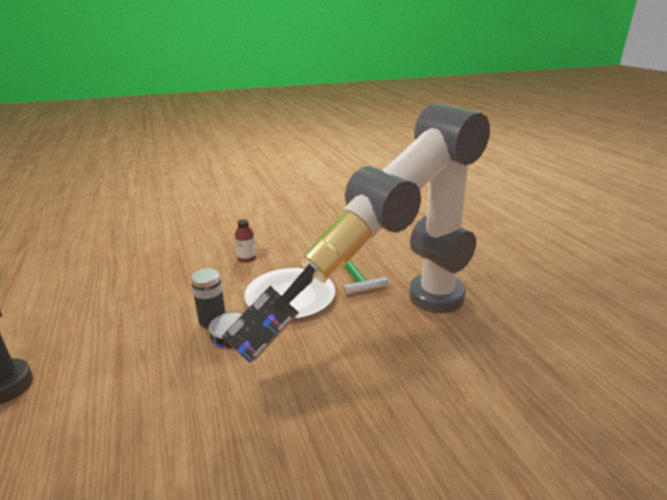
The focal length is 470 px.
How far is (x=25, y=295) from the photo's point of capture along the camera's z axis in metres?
1.16

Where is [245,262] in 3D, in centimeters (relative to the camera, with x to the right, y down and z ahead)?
(-24.1, 3.6, 128.7)

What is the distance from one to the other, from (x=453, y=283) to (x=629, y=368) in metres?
0.38

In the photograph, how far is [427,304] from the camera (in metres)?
1.07

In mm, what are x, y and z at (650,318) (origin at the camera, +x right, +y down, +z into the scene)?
(717, 154, 1046)

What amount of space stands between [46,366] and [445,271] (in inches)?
33.21

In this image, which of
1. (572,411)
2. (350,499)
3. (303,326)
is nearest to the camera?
(350,499)

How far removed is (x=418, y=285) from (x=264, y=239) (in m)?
0.52

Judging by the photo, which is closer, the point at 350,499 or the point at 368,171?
the point at 350,499

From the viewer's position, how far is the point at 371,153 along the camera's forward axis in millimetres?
2172

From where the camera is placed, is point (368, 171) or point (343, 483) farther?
point (368, 171)

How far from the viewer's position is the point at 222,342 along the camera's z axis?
0.96 metres

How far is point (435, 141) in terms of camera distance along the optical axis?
888 mm

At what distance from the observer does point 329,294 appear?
1120 mm

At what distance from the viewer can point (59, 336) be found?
1016 millimetres

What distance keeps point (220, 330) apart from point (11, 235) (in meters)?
0.91

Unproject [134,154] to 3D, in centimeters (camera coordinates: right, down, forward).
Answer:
(-91.3, -43.7, 218.1)

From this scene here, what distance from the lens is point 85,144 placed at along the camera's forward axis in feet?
7.67

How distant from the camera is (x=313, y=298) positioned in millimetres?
1122

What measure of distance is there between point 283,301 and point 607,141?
221.2 cm

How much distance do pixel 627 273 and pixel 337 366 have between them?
836mm

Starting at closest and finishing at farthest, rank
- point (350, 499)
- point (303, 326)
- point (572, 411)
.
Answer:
point (350, 499)
point (572, 411)
point (303, 326)
